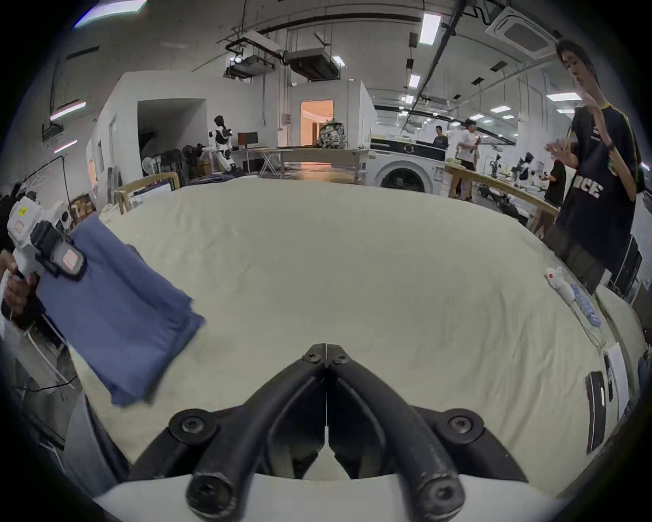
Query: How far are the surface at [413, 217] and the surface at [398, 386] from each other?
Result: roughly 50.8 centimeters
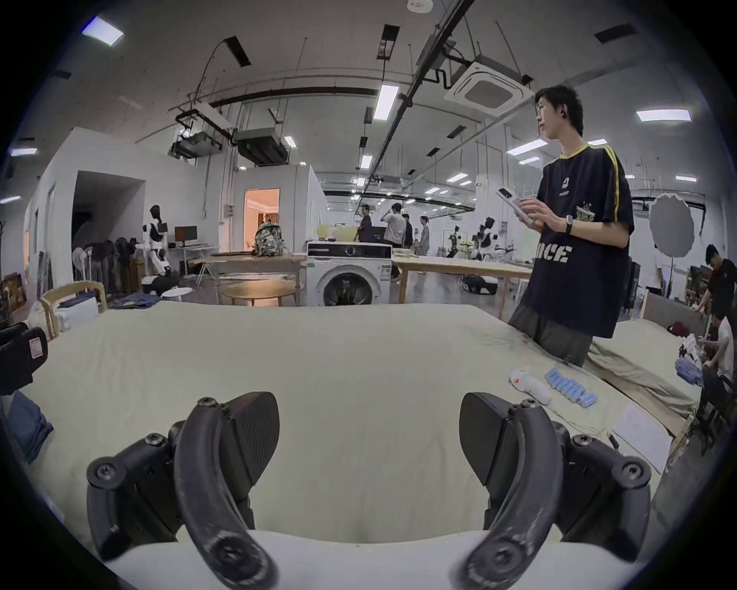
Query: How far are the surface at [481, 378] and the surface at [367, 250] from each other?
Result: roughly 113.5 centimeters
